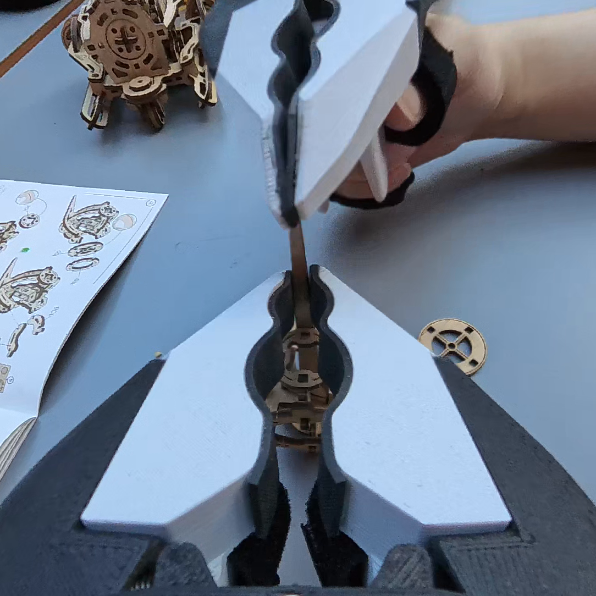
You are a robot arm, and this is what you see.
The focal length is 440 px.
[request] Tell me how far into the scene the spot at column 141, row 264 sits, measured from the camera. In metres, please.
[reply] 0.254 m
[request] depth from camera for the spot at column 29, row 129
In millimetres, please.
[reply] 355 mm
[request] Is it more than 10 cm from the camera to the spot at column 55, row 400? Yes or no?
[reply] Yes
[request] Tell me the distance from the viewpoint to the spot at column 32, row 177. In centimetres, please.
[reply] 31.7 cm
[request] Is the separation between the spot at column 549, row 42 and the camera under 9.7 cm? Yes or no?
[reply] No
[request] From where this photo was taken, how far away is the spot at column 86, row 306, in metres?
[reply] 0.228 m
